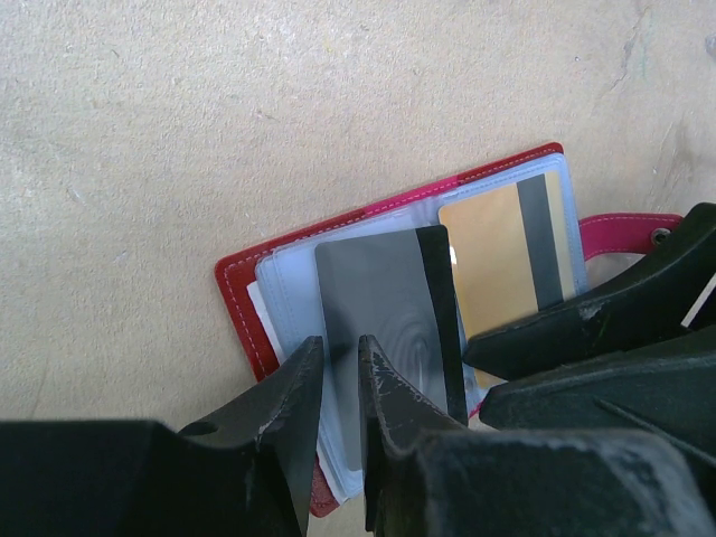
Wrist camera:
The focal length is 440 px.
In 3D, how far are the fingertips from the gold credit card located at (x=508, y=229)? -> 87 millimeters.
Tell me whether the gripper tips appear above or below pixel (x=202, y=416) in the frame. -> Above.
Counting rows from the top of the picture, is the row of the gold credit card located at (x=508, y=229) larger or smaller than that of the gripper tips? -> Smaller.
